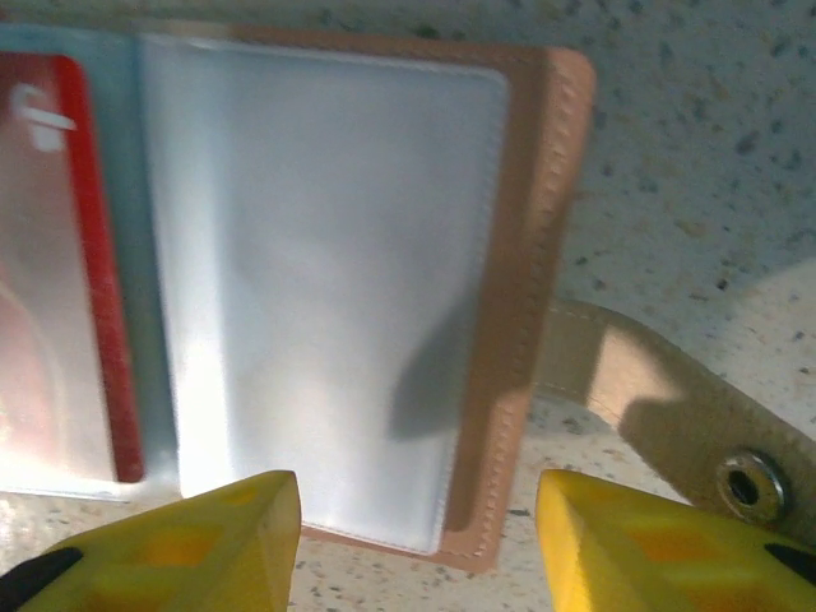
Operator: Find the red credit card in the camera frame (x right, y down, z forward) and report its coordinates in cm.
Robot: (-5.7, -1.0, 9.0)
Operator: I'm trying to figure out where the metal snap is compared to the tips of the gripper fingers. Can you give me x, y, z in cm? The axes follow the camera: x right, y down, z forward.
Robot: (4.8, -0.9, -2.1)
